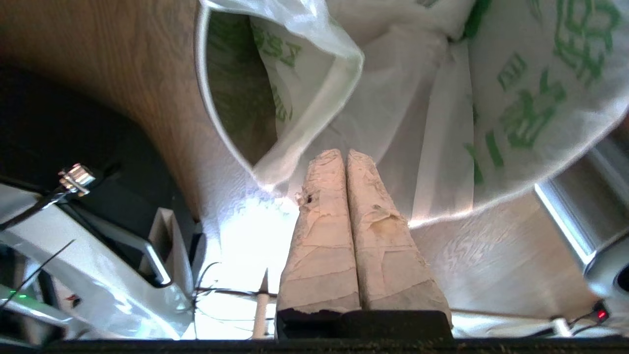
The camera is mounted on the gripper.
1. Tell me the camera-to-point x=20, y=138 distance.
Its depth is about 365mm.
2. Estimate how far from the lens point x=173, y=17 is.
That's 407mm.
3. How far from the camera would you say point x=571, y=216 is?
Maybe 273mm.
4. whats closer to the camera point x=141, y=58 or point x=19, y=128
It's point x=19, y=128.
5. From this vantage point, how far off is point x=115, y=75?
Depth: 470mm.
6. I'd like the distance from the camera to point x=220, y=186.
The camera is 657mm from point x=220, y=186.
